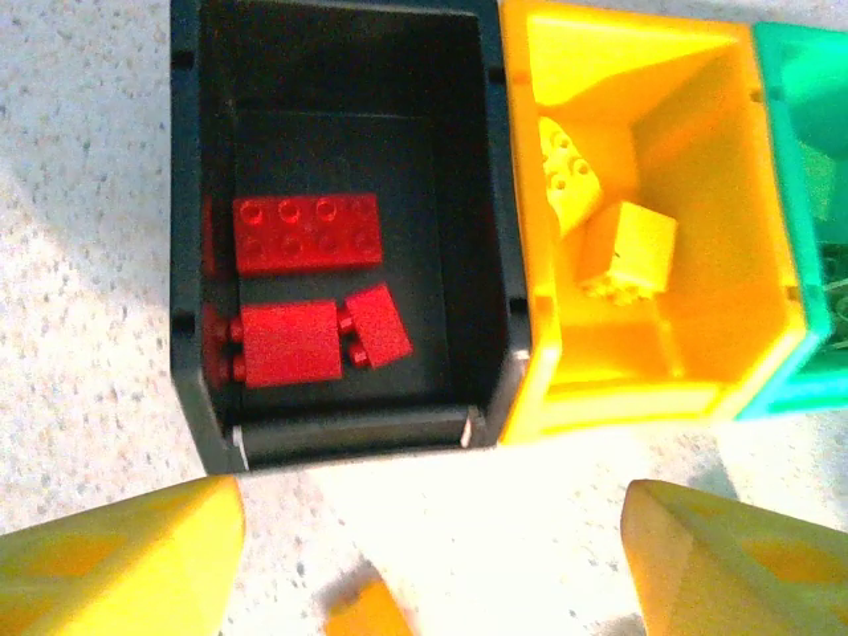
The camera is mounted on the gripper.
[request] To correct an aim that landed on the small yellow brick at (628, 241) when the red lego at (286, 235) was the target, which way in the image should it move, left or right?
[A] left [B] right
[reply] [A]
[request] After turning the image a quarter turn clockwise, would the red lego at (286, 235) sit below or above the small yellow brick at (628, 241)?
[A] below [B] above
[reply] [B]
